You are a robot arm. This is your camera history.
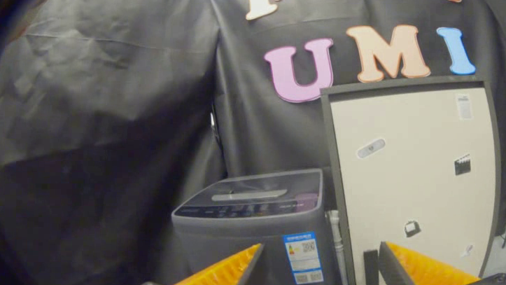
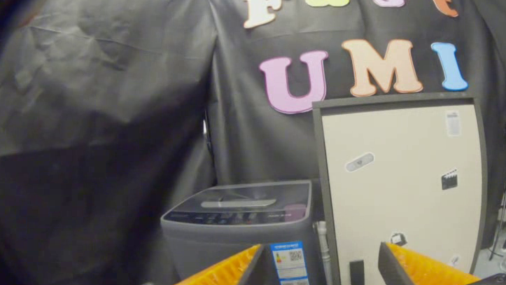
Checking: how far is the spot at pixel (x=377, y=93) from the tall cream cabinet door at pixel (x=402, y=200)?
0.631 m
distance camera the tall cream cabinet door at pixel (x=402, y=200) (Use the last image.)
0.340 m
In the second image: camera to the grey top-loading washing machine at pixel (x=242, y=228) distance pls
0.424 m
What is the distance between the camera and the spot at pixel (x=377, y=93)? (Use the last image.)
0.806 m
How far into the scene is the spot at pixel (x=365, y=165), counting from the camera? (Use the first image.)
0.359 m
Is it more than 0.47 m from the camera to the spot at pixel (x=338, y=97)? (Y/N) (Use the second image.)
Y
